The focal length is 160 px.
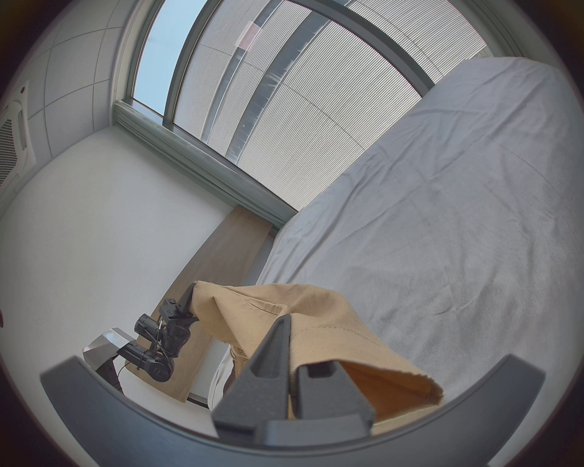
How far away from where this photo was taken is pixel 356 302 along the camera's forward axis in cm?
32.0

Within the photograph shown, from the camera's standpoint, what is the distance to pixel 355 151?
100.5 cm

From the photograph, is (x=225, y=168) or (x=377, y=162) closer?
(x=377, y=162)

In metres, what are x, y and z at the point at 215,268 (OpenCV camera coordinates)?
(-0.535, 0.249, 1.033)

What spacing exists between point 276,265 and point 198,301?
2.380 feet

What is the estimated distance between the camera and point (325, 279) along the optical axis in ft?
1.553

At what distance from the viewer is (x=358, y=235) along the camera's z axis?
0.460 m

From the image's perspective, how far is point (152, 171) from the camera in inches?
44.90

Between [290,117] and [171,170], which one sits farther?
[171,170]

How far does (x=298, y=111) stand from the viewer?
0.931 m

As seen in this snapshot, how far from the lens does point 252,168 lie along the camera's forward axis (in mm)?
1334

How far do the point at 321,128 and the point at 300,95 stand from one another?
27.4 cm

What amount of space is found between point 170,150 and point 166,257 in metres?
1.000

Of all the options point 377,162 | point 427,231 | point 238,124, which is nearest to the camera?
point 427,231

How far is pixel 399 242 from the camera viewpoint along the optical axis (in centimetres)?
31.0

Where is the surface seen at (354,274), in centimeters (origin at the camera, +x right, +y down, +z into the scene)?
(16.1, 10.4, 38.0)

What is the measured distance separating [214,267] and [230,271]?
116mm

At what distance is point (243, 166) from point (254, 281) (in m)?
1.009

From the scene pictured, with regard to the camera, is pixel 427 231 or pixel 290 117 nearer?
pixel 427 231

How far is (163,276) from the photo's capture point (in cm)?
84.6

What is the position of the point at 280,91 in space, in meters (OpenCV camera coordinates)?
(-0.075, -0.986, 0.859)

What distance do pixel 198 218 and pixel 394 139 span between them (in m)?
1.467

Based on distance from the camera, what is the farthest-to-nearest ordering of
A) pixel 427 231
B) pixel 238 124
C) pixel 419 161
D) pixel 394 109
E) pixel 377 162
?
pixel 238 124 > pixel 394 109 > pixel 377 162 > pixel 419 161 > pixel 427 231
